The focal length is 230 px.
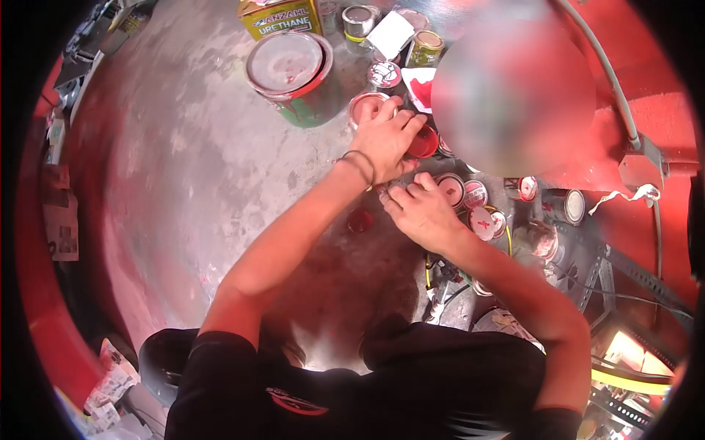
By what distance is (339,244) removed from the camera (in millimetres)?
565

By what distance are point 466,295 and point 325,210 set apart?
1.669 ft

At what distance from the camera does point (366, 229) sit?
0.556 metres

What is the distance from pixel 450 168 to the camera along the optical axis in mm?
527

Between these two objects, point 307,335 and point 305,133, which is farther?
point 307,335

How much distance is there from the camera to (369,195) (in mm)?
540

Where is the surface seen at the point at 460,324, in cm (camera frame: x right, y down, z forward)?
(29.6, 30.0, 61.4)

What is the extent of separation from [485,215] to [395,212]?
24.2 centimetres

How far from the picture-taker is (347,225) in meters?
0.552

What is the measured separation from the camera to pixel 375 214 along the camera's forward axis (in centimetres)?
54.9

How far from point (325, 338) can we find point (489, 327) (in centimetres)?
47.8

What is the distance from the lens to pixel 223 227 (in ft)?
1.841

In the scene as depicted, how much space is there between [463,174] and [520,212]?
0.232m

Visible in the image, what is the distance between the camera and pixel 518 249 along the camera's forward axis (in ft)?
1.892

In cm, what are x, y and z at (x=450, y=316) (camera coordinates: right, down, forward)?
(25.6, 26.3, 61.0)

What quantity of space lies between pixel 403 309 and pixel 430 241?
327mm

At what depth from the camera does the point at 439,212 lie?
12.66 inches

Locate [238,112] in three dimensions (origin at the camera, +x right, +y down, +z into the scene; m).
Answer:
(-0.362, -0.335, 0.512)

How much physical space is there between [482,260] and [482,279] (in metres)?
0.028
